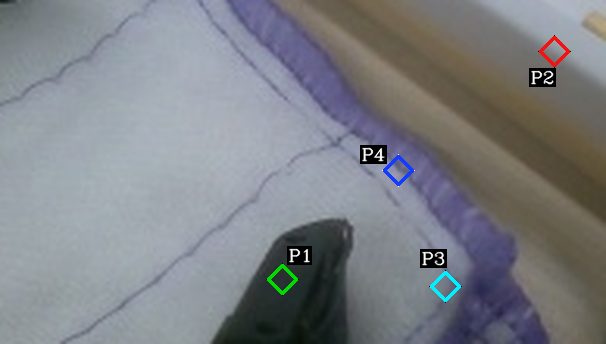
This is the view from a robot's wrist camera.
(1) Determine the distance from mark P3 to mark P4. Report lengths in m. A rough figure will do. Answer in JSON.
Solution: {"value_m": 0.02}
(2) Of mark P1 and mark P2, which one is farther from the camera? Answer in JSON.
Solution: {"value": "mark P2"}
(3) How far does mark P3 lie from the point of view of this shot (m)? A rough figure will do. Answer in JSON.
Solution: {"value_m": 0.09}
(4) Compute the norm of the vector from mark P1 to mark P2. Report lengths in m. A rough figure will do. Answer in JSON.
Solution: {"value_m": 0.06}
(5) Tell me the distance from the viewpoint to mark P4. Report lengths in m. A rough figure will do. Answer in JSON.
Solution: {"value_m": 0.10}
